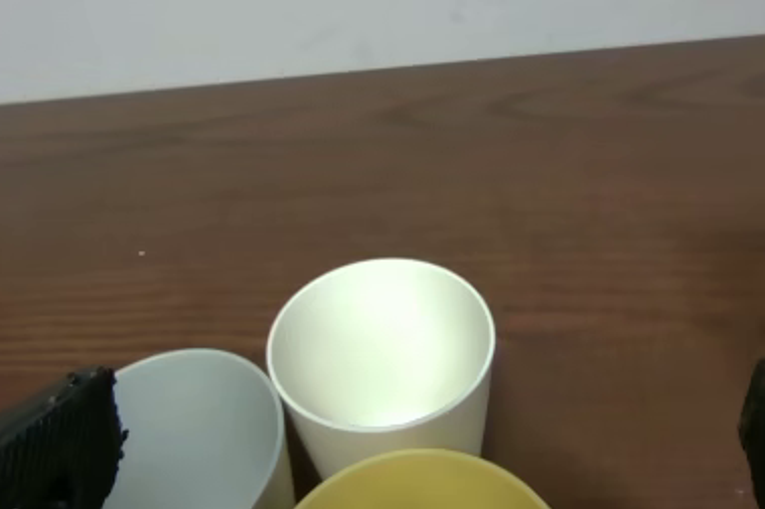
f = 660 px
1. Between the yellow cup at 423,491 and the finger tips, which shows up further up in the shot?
the finger tips
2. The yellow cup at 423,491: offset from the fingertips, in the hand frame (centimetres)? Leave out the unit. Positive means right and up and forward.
(0.2, -9.1, 5.3)
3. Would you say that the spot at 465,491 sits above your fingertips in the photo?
no
